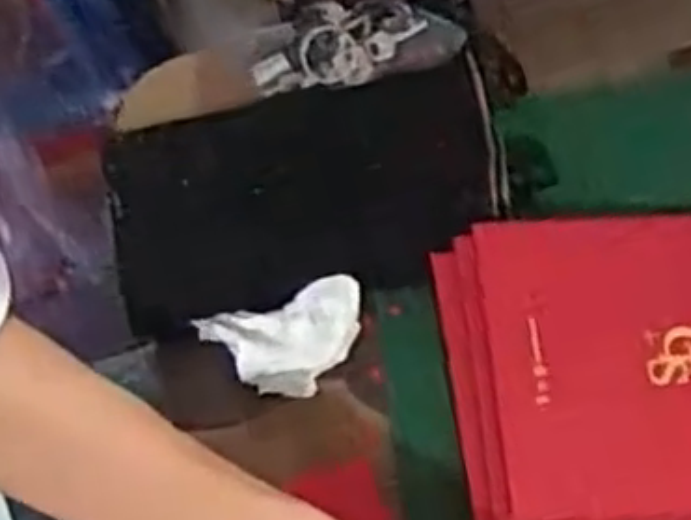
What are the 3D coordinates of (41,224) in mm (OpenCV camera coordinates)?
(-235, -27, 903)

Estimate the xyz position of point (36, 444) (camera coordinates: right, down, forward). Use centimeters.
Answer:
(-11.9, 7.1, 44.6)

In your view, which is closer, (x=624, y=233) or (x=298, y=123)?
(x=624, y=233)

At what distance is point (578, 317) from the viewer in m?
0.538

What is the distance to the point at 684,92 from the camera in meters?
0.594

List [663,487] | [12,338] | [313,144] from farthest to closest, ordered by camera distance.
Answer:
[313,144] → [663,487] → [12,338]

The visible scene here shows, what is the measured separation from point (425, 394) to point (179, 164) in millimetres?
179

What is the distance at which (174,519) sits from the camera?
1.449 feet

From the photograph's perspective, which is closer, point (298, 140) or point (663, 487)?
point (663, 487)

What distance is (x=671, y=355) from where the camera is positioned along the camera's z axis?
1.751 feet

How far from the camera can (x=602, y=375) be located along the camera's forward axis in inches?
21.01

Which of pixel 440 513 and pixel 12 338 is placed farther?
pixel 440 513

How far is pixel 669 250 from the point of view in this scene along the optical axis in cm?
54.8

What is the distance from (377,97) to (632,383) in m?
0.191

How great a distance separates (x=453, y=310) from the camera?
0.550 metres

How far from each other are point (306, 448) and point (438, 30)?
228 millimetres

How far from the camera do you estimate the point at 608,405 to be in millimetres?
531

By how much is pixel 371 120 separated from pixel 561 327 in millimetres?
145

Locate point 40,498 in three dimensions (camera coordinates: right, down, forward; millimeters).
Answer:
(-120, 94, 455)

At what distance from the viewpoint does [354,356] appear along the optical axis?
56.5 centimetres

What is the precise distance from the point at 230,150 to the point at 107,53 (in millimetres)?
360

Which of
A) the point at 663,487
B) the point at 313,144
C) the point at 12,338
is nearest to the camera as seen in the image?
the point at 12,338

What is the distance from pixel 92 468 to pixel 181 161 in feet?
0.701
